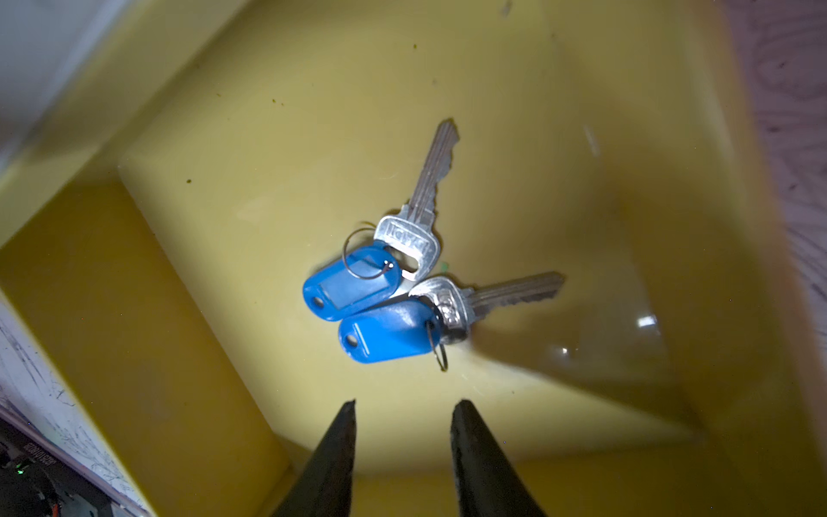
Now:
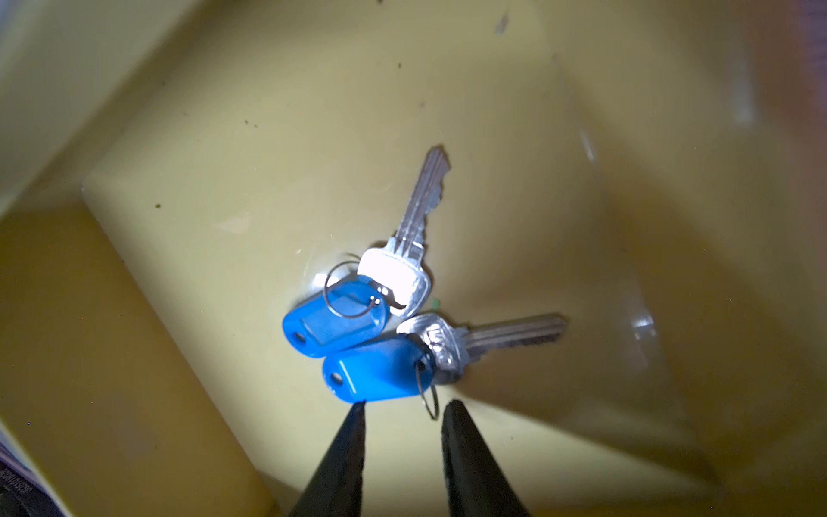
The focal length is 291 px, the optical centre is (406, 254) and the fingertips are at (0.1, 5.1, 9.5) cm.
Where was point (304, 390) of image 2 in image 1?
[320, 353]
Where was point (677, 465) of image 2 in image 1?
[662, 412]
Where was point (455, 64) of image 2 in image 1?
[464, 45]
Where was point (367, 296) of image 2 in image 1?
[382, 260]
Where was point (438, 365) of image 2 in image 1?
[447, 325]
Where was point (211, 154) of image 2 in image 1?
[240, 132]
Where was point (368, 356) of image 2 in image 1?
[382, 319]
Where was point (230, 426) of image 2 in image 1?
[249, 391]
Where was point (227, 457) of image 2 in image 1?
[246, 418]
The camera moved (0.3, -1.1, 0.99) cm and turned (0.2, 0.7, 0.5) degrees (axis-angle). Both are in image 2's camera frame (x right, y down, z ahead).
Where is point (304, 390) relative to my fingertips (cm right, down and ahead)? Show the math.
Match in image 1: (320, 353)
Lens distortion: small
Corrected for the turn = (320, 353) rotated by (-0.2, -0.7, -0.5) degrees = (317, 355)
Shift in y = 355 - 390 = -35 px
Pixels from centre = 355 - 254 = 101 px
Depth = (focal length × move down - pixels from centre × move ahead) / shift = (291 × (-1.1) - 101 × 0.99) / (-35) = (-320.1 - 99.99) / (-35) = -420.09 / (-35) = 12.0 cm
Right of the camera ≈ -4.2 cm
Down from the camera ≈ 5.3 cm
Offset = (right, down, depth) - fingertips = (-4.2, 5.3, 12.0) - (0.1, 5.1, 9.5) = (-4.3, 0.2, 2.5) cm
Would the fingertips close on that exact spot? no
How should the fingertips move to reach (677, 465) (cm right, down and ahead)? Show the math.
Match in image 1: (662, 412)
Lens distortion: small
Corrected for the turn = (662, 412) rotated by (-0.2, -0.7, -0.5) degrees = (658, 409)
Shift in y = 409 - 465 = -56 px
Pixels from centre = 409 - 254 = 155 px
Depth = (focal length × move down - pixels from centre × move ahead) / shift = (291 × (-1.1) - 155 × 0.99) / (-56) = (-320.1 - 153.45) / (-56) = -473.55 / (-56) = 8.5 cm
Right of the camera ≈ 7.9 cm
Down from the camera ≈ 5.7 cm
Offset = (right, down, depth) - fingertips = (7.9, 5.7, 8.5) - (0.1, 5.1, 9.5) = (7.8, 0.6, -1.0) cm
Would the fingertips close on that exact spot? no
